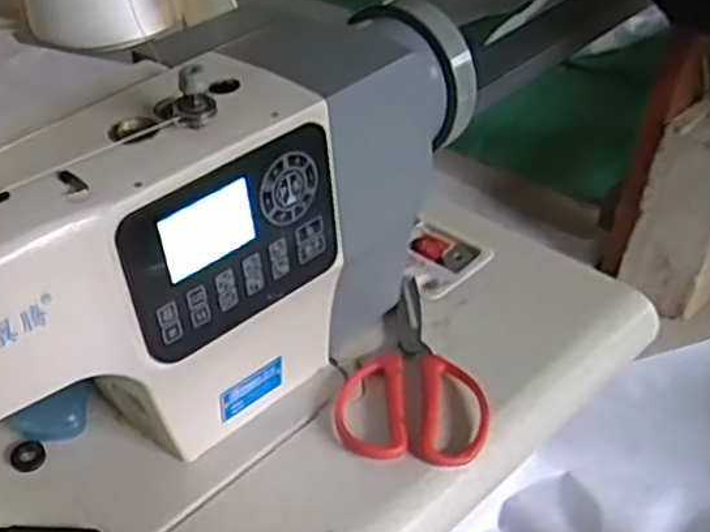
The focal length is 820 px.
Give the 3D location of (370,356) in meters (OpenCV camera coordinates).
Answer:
(0.009, 0.071, 0.642)

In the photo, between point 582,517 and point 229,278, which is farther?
point 582,517

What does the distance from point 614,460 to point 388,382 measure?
31.9 centimetres

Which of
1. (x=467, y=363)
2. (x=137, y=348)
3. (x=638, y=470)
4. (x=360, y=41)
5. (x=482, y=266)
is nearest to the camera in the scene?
(x=137, y=348)

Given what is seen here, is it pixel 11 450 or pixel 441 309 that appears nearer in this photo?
pixel 11 450

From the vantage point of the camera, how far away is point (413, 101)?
597 mm

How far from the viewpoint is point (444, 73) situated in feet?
1.978

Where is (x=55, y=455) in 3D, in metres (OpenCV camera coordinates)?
(-0.214, 0.136, 0.552)

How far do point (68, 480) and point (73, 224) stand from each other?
0.743 ft

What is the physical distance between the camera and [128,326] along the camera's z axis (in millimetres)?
446

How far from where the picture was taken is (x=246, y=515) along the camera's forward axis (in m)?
0.527

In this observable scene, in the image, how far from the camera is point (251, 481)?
1.787ft

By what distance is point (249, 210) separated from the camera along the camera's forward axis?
0.475 meters

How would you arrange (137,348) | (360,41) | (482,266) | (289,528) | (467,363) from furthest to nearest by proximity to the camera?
1. (482,266)
2. (467,363)
3. (360,41)
4. (289,528)
5. (137,348)

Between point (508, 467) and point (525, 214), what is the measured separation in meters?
1.647

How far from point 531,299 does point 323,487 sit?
0.839 ft

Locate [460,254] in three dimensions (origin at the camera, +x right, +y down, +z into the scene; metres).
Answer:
(0.088, -0.008, 0.750)

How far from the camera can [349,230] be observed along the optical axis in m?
0.659

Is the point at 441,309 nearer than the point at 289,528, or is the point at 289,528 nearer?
the point at 289,528

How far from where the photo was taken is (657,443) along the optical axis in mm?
805

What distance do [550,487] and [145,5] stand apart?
61.6 centimetres

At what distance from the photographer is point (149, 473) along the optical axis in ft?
1.791

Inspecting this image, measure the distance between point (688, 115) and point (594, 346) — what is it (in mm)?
1089
